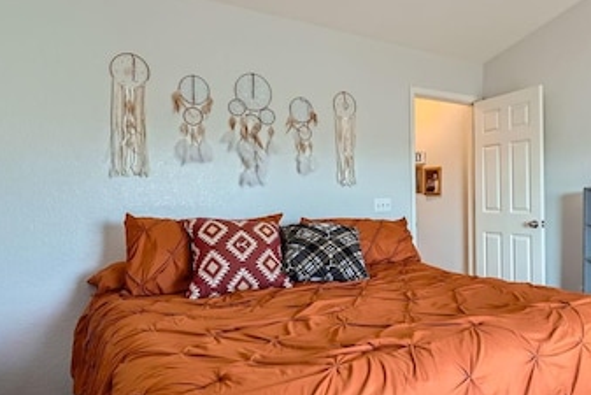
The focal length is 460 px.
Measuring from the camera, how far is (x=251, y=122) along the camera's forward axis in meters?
3.12

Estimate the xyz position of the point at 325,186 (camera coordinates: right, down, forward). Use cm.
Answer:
(25, -8, 335)

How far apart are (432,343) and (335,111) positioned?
2351mm

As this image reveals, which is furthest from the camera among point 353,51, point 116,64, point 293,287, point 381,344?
point 353,51

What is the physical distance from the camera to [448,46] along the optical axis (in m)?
3.68

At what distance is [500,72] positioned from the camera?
12.6 ft

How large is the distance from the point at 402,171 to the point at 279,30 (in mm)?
1393

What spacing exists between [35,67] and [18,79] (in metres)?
0.10

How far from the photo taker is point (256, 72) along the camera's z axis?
3159 mm

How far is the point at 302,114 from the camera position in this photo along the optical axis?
10.8ft

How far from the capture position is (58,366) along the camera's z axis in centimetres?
273

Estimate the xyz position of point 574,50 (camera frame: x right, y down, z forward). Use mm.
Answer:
(2175, -1151, 3225)

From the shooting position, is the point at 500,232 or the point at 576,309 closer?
the point at 576,309

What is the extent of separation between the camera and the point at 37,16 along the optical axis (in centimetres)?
271

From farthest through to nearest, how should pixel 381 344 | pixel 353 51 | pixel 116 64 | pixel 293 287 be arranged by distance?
1. pixel 353 51
2. pixel 116 64
3. pixel 293 287
4. pixel 381 344

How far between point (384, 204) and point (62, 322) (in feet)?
7.15

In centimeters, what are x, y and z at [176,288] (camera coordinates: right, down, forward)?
(-54, 44, 239)

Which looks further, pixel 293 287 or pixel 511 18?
pixel 511 18

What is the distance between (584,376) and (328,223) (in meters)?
1.64

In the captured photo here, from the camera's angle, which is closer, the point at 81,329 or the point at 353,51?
the point at 81,329

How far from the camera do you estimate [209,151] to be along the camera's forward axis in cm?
302

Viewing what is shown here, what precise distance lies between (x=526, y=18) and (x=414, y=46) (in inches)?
35.8

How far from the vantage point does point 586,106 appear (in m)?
3.15
